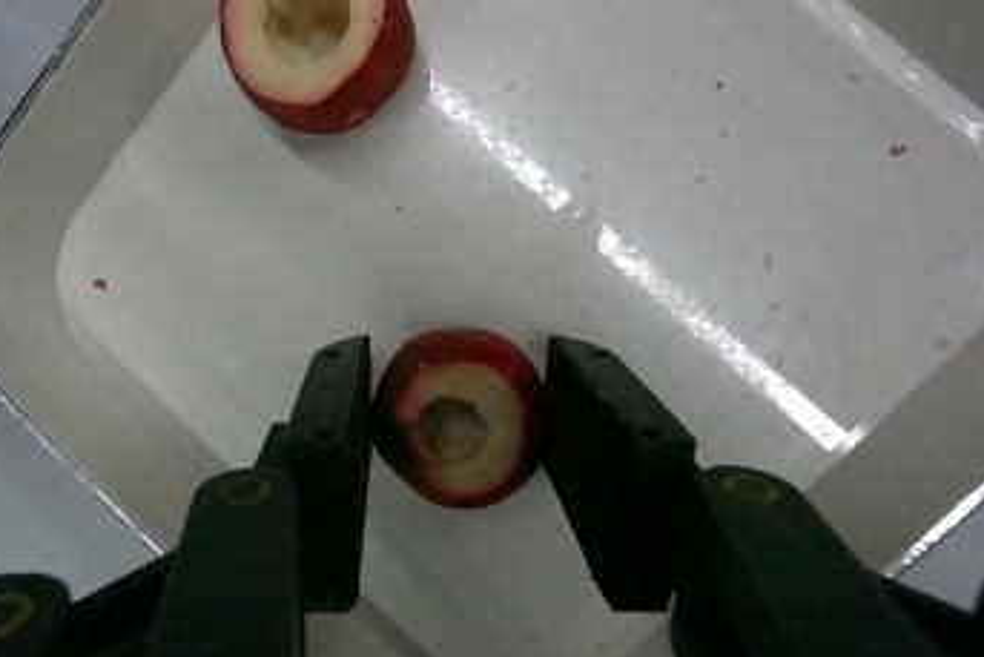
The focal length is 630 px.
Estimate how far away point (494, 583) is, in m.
0.12
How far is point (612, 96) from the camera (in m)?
0.10
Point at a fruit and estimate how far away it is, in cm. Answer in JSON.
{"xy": [319, 53], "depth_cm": 9.4}
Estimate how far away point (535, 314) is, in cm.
10.9
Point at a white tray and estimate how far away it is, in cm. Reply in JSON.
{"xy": [684, 179], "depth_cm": 10.4}
